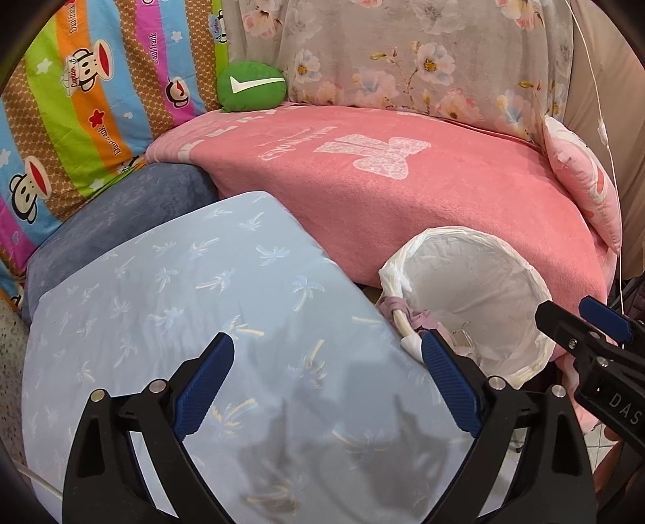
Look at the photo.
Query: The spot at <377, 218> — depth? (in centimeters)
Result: Around 42.8 cm.
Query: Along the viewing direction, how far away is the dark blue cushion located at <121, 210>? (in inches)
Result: Around 20.4 in.
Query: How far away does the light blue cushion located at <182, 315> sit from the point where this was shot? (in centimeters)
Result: Around 26.7 cm.
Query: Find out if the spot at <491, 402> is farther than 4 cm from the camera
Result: Yes.
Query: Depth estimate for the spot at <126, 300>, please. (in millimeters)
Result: Around 279 mm.
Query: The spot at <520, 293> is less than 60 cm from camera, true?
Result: Yes.
